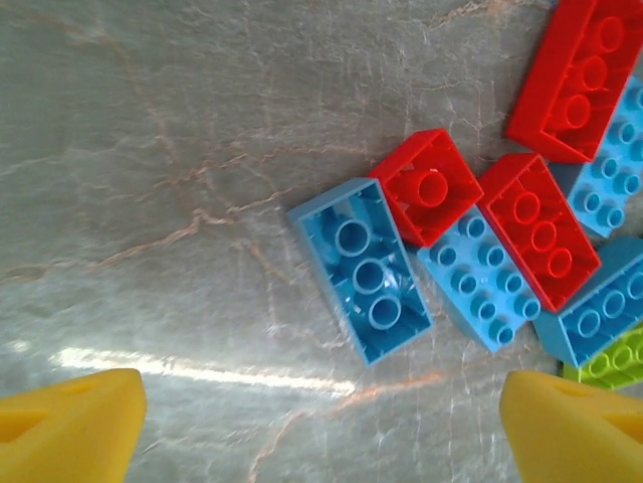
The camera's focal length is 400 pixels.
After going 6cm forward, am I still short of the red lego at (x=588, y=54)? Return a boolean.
true

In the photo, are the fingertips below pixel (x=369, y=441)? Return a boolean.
False.

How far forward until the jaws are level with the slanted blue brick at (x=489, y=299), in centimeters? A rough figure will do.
7cm in the pointing direction.

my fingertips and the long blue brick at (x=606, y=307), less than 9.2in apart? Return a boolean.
true

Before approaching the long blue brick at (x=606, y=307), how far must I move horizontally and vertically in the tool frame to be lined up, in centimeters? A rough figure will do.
Shift 14cm right and 4cm down.

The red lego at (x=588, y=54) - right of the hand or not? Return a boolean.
true

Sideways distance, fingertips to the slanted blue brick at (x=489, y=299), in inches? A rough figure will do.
Should be 3in right.

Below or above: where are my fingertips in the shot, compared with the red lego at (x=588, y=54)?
The fingertips appear below the red lego at (x=588, y=54) in the shot.

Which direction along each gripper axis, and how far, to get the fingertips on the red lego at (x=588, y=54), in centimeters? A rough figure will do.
It's 11cm right, 7cm up and 11cm forward.

